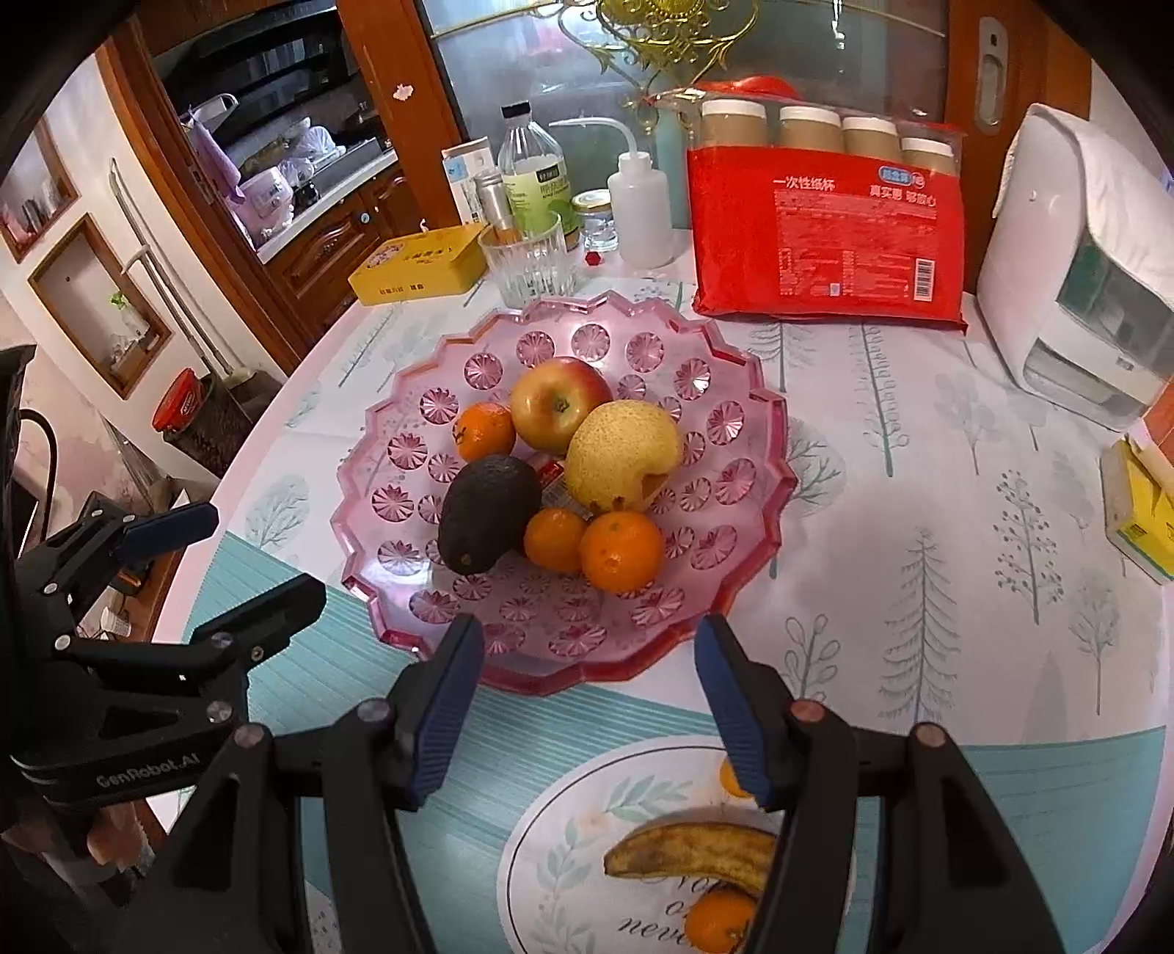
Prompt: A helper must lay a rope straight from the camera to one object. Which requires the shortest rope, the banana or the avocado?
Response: the banana

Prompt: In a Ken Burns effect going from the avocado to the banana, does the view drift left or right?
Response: right

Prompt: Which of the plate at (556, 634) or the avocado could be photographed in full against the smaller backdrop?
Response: the avocado

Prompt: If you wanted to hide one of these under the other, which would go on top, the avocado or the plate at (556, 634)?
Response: the plate

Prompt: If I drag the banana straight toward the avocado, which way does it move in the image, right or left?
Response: left

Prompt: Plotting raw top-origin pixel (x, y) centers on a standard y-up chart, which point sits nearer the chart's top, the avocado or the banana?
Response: the banana

